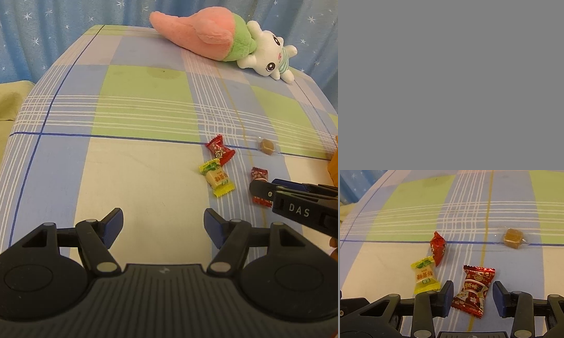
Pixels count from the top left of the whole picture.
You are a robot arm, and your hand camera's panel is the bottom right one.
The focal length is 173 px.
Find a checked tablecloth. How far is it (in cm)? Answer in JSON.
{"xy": [496, 189], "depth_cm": 27.9}
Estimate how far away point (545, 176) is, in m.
0.278
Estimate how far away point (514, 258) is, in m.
0.193
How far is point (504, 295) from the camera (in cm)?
10.0
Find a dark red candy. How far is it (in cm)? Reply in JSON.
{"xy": [474, 290], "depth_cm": 16.8}
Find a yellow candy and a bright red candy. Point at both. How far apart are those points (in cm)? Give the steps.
Yellow candy: at (425, 278), depth ≈ 19.0 cm
Bright red candy: at (437, 248), depth ≈ 20.4 cm
Gap across the image ≈ 3.6 cm
Depth gap = 20.4 - 19.0 = 1.4 cm
Total distance = √(gap across the image² + depth gap²) = √(3.6² + 1.4²) = 3.9 cm
